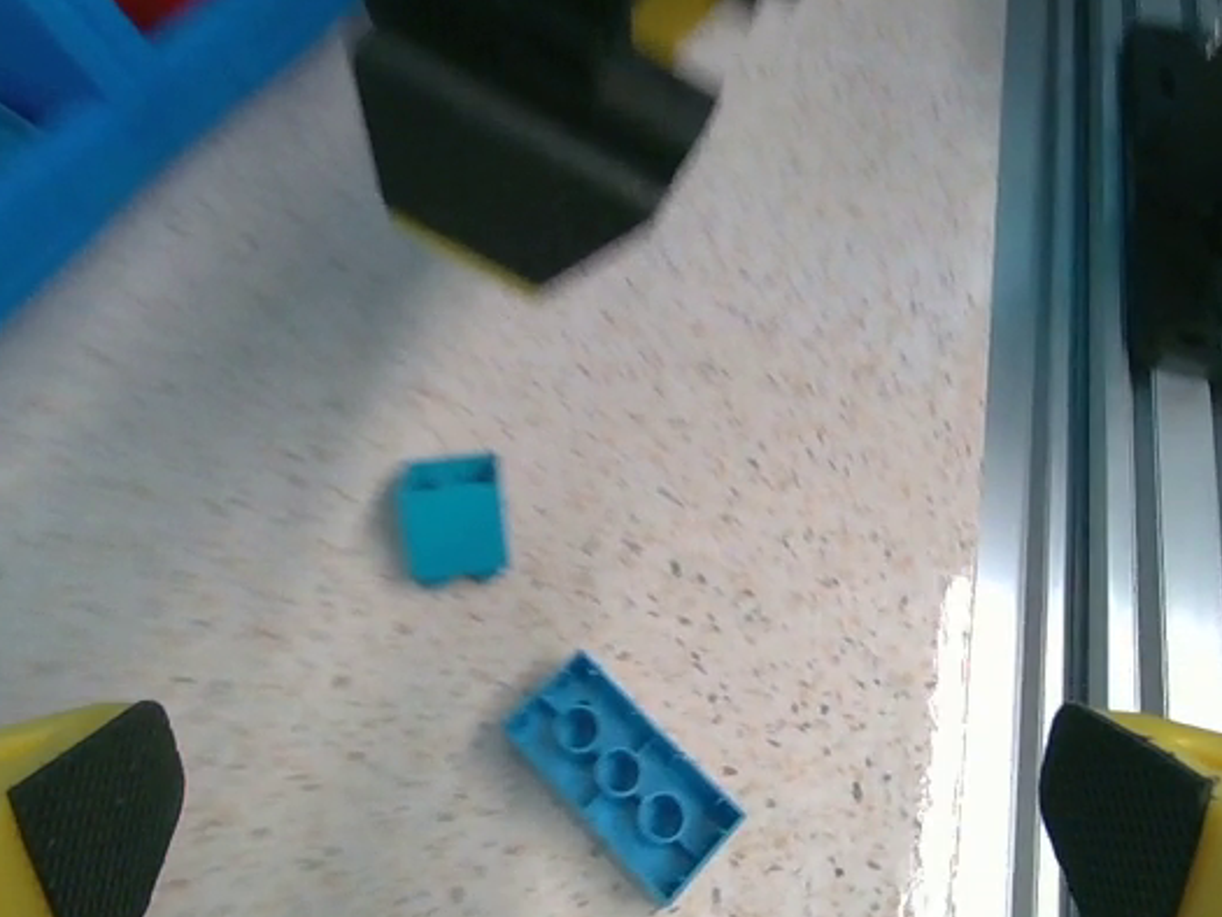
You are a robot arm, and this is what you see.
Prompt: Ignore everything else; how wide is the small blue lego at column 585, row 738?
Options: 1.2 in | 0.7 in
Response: 1.2 in

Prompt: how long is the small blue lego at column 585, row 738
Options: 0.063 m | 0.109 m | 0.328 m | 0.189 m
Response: 0.063 m

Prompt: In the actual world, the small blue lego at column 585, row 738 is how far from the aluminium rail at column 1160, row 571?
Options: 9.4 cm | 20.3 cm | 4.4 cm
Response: 20.3 cm

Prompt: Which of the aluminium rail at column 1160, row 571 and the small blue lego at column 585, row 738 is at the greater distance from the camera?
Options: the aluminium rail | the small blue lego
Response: the aluminium rail

